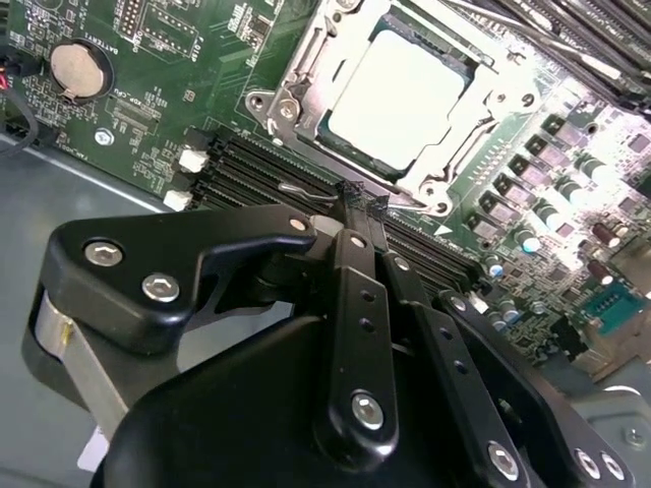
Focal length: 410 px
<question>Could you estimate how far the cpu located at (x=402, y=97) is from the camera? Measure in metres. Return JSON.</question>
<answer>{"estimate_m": 0.154}</answer>
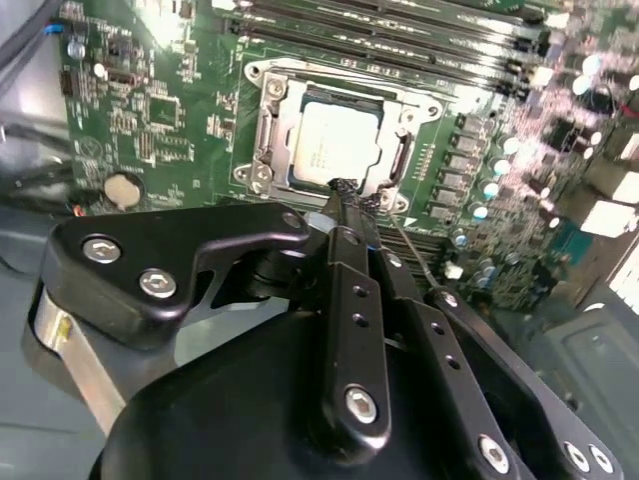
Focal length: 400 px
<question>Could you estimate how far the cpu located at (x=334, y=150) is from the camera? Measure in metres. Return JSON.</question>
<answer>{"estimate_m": 0.210}</answer>
